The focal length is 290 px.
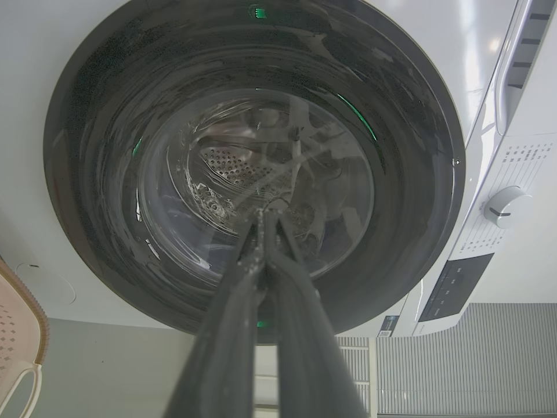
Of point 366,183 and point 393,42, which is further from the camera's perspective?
point 366,183

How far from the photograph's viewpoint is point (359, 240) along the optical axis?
0.398m

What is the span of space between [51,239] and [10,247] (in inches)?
3.70

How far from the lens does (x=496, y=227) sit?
1.419ft

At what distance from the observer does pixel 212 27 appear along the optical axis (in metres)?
0.259

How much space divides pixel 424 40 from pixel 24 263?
2.268ft

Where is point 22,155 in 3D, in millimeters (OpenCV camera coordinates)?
(-352, -73, 372)

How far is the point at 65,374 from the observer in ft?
2.179

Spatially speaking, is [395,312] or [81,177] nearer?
[81,177]

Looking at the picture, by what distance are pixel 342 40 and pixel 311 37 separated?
29 millimetres

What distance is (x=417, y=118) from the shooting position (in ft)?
0.977

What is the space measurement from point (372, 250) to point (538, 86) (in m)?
0.273

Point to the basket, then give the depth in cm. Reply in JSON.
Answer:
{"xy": [7, 324], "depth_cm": 42.0}

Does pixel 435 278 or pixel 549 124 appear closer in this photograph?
pixel 549 124

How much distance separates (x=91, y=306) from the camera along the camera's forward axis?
0.534 metres

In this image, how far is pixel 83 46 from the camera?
0.268m

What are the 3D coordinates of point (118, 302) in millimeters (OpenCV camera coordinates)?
(-296, 172, 520)

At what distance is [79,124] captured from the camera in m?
0.308
